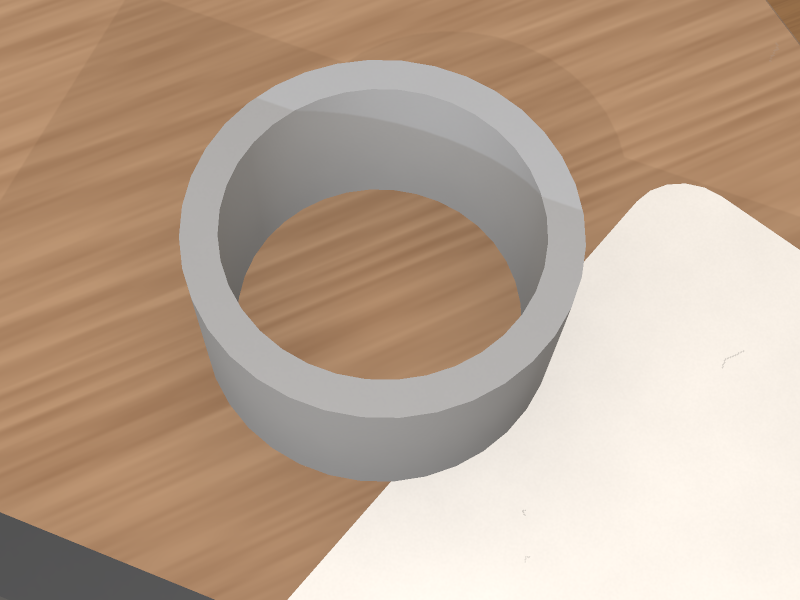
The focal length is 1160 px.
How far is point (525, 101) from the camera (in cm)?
34.2
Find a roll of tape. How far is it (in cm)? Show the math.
Location: (381, 149)
Edges: (330, 66), (451, 466)
Span in pixels = √((451 − 330)² + (466 − 66)²) = 418 px
Actual span ≈ 10.3 cm
Depth = focal length × actual span ÷ span in pixels = 1160 × 10.3 ÷ 418 = 28.6 cm
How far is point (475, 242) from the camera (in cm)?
32.1
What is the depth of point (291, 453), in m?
0.288
